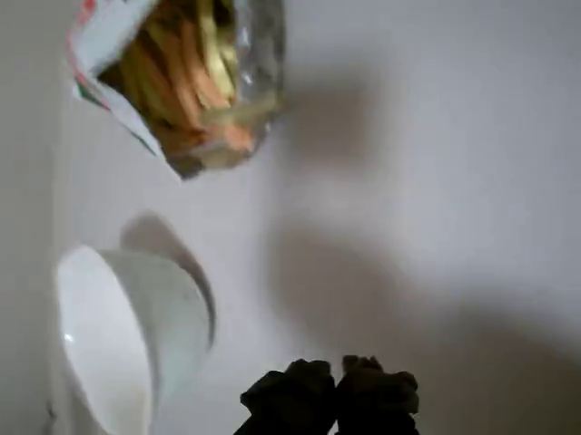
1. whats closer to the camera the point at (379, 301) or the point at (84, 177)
the point at (379, 301)
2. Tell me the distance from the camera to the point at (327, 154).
approximately 204 millimetres
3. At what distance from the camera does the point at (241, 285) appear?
approximately 256 millimetres
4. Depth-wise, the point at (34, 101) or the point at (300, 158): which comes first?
the point at (300, 158)
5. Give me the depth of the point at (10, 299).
approximately 382 millimetres
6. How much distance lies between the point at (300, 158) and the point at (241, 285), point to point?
approximately 82 millimetres
